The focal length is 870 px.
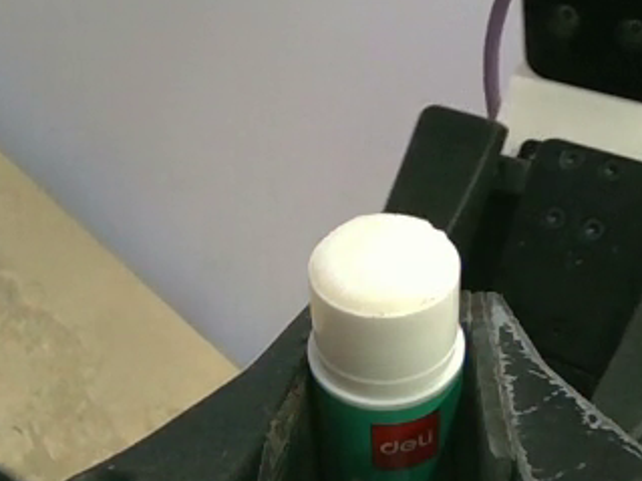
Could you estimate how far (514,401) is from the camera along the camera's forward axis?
0.096 meters

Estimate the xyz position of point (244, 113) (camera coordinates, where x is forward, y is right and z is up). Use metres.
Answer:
(0.750, -0.062, 0.109)

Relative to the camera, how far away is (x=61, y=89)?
787 mm

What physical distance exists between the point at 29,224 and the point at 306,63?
256 millimetres

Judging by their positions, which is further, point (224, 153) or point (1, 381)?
point (224, 153)

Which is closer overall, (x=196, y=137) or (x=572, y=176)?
(x=572, y=176)

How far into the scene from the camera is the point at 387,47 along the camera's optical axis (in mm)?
697

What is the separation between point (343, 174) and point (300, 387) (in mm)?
645

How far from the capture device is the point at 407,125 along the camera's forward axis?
715 millimetres

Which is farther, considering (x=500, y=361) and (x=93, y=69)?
(x=93, y=69)

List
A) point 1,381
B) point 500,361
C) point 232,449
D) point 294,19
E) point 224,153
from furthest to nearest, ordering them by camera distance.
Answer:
point 224,153 > point 294,19 > point 1,381 > point 500,361 > point 232,449

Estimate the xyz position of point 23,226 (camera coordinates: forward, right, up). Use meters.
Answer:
(0.733, -0.232, 0.014)

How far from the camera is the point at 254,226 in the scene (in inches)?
30.83

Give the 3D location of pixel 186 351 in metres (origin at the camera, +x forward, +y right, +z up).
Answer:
(0.765, -0.109, -0.091)

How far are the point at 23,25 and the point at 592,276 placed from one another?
69.1 cm

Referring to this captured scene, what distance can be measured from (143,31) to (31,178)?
157mm

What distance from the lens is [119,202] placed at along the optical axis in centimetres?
80.9

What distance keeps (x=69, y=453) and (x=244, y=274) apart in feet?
0.781

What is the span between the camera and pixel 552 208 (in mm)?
203

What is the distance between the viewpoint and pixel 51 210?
2.520 ft

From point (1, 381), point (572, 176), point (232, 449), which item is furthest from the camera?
point (1, 381)

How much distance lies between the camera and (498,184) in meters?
0.209
